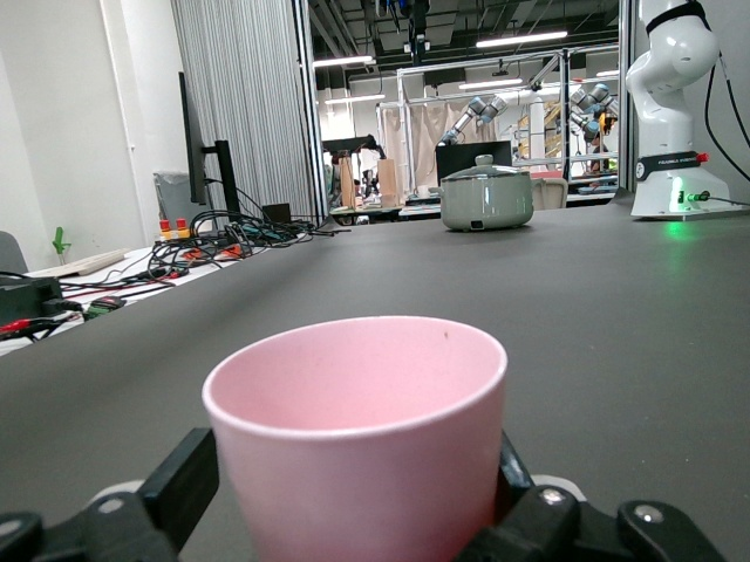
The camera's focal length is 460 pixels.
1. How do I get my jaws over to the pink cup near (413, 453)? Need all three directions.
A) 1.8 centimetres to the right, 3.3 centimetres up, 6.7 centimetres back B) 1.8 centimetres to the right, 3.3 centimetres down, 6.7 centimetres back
A
